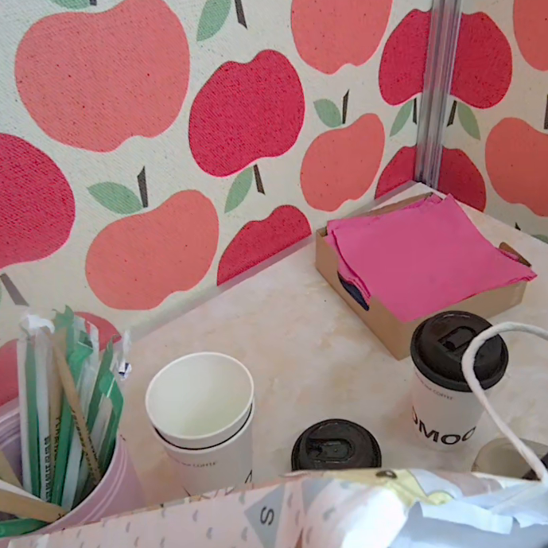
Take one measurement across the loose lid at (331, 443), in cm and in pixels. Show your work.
Actual size ~ 8.2 cm
Edges: (294, 445), (377, 442)
Apparent size = sqrt((377 - 294)**2 + (445 - 442)**2) = 83 px
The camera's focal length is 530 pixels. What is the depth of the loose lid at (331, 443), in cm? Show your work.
Depth = focal length * actual size / apparent size = 530 * 8.2 / 83 = 52.4 cm
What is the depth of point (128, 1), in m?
0.537
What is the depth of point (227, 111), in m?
0.669
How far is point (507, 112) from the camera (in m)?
0.843
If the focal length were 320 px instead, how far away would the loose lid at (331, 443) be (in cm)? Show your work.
Depth = focal length * actual size / apparent size = 320 * 8.2 / 83 = 31.6 cm
